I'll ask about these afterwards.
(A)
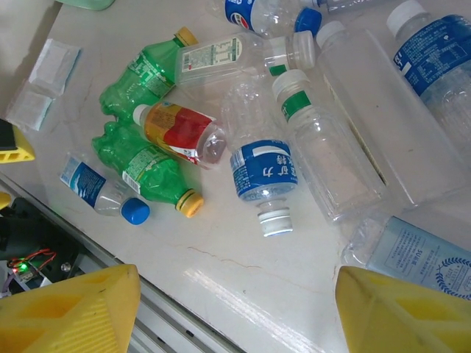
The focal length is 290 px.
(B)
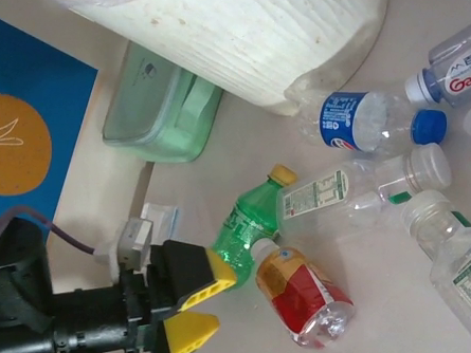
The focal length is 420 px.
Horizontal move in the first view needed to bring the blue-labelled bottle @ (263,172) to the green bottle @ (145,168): left.
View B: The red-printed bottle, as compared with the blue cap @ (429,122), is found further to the left in the image.
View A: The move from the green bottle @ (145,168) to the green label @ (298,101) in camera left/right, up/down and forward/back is 16.8 cm right, 6.7 cm up and 4.7 cm back.
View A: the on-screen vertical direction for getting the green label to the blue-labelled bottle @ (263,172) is down
